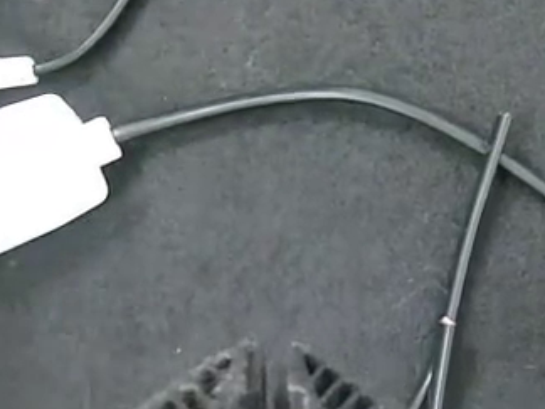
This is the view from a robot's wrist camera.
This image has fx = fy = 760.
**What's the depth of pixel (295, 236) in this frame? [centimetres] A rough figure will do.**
20

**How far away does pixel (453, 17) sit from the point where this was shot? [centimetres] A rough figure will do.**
21

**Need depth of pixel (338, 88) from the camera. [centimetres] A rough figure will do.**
21

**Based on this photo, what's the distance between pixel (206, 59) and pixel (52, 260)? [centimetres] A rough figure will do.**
7

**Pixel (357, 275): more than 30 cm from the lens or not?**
No

